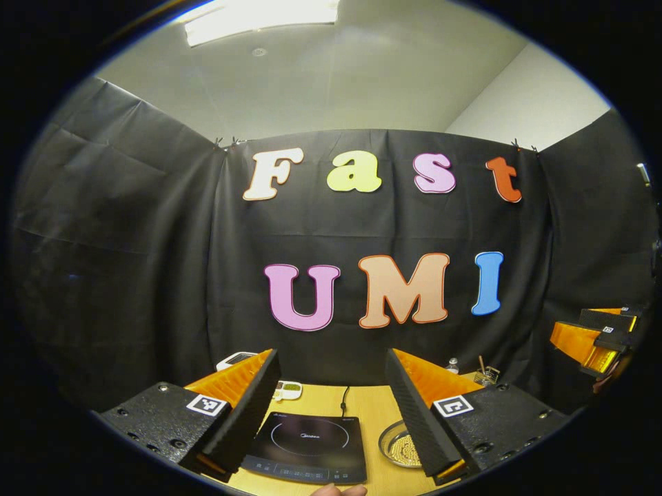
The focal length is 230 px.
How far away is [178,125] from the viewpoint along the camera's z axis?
2.453 feet

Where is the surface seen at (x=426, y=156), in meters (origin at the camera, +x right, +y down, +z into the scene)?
(0.426, -0.468, 0.845)

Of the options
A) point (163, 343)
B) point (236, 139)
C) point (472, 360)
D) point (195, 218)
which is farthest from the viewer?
point (236, 139)

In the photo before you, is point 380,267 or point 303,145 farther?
point 303,145

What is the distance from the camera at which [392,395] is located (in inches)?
25.48

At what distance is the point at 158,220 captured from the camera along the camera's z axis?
689mm

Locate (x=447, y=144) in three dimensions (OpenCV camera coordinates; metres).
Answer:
(0.555, -0.570, 0.844)

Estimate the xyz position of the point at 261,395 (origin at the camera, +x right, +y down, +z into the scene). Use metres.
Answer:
(-0.041, 0.097, 0.097)

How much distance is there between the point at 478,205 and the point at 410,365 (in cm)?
91.2

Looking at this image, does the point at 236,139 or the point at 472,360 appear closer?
the point at 472,360

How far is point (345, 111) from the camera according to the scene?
76.42 inches

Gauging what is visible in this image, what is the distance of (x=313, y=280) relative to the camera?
82.2 centimetres

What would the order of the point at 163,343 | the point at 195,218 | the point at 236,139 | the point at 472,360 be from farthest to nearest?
the point at 236,139, the point at 195,218, the point at 472,360, the point at 163,343

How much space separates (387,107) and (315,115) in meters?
0.779

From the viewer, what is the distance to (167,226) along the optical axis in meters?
0.729

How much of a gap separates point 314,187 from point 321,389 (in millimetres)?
970

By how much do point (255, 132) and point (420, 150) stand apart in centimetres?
222.0

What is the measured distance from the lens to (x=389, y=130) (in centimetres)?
90.3

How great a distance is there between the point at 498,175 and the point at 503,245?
0.387 metres

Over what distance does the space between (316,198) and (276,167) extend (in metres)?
0.288

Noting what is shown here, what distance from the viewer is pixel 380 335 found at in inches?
29.74

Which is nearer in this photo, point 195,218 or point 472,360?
point 472,360

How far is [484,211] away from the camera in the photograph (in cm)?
76.0
